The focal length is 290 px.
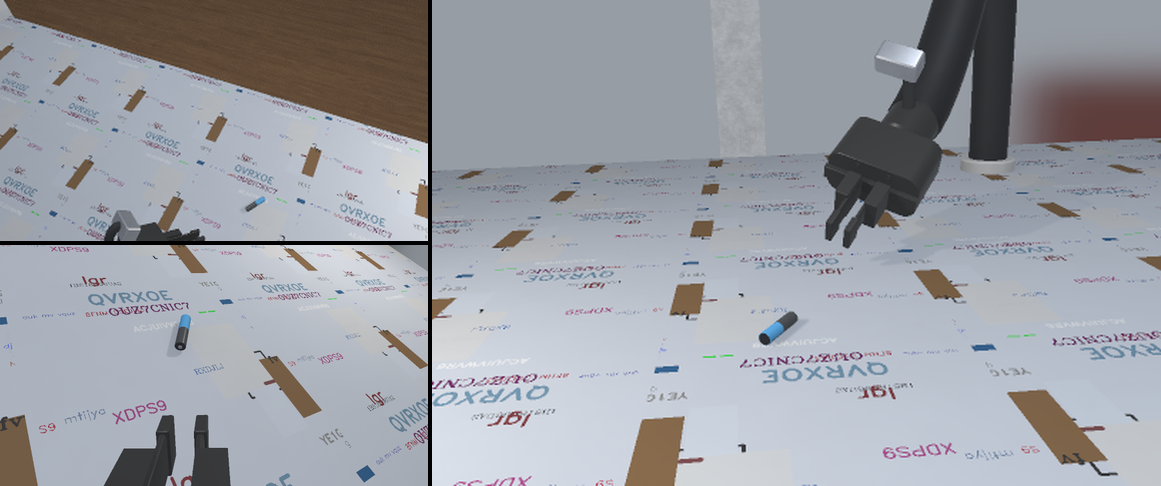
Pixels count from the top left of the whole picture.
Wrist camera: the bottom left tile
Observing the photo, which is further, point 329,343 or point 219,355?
point 329,343

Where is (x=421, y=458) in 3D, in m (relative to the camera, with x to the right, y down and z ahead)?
(0.192, 0.086, 0.268)

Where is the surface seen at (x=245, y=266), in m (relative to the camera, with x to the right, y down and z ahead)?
(0.047, -0.147, 0.432)

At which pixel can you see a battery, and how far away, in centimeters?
[183,333], 27.2 centimeters

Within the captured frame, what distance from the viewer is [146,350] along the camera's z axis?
0.26 m

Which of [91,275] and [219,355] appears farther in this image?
[91,275]

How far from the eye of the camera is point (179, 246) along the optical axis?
1.355 feet

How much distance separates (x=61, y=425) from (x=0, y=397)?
0.146 ft

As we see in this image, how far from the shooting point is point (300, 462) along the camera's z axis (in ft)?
0.74

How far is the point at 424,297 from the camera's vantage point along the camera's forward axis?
578mm

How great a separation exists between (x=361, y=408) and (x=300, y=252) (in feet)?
1.17

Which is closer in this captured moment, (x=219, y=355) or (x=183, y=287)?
(x=219, y=355)

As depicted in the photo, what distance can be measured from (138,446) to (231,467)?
66 mm

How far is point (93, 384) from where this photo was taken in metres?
0.22

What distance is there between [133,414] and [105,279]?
0.17 meters

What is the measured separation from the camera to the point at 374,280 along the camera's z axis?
557mm

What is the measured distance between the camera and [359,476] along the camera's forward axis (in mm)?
234

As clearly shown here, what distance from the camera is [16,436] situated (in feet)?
0.58
